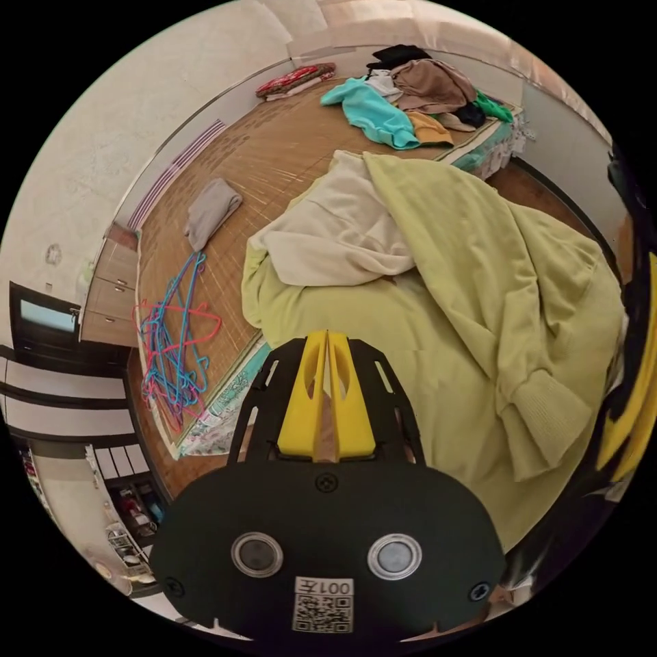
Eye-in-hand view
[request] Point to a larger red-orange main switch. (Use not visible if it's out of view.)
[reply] not visible
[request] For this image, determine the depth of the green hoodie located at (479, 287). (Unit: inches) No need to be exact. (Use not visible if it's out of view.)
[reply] About 8 inches.
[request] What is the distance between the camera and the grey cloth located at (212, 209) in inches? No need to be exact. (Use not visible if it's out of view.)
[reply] The depth is 19 inches.
